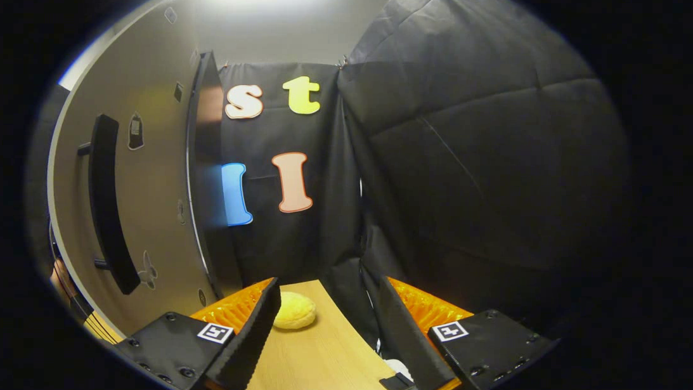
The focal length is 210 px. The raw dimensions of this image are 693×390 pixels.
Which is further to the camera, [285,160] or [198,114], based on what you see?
[285,160]

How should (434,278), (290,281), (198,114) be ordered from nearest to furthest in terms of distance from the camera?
1. (198,114)
2. (434,278)
3. (290,281)

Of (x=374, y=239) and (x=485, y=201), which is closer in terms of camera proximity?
(x=485, y=201)

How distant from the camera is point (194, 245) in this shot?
0.325 meters

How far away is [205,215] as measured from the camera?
0.387 meters

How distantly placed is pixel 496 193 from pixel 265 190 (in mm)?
893

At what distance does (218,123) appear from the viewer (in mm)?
564

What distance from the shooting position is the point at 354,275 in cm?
104.6

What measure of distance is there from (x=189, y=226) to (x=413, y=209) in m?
0.639

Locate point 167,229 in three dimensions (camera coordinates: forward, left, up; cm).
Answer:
(22.9, 29.0, -6.4)

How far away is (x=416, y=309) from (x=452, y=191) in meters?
0.454

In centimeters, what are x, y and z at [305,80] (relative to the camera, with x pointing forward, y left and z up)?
(96.4, 21.4, 73.5)

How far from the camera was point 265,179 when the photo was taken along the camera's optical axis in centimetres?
89.8

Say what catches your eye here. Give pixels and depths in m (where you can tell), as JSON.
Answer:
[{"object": "wooden table", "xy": [314, 362]}, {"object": "door", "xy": [156, 204], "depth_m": 0.207}, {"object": "black cloth wall", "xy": [479, 172], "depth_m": 0.381}]

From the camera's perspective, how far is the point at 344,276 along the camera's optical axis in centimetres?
105.1

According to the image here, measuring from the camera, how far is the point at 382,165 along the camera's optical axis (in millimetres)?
786

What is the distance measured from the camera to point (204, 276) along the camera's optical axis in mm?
333

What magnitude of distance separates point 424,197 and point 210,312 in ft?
1.978
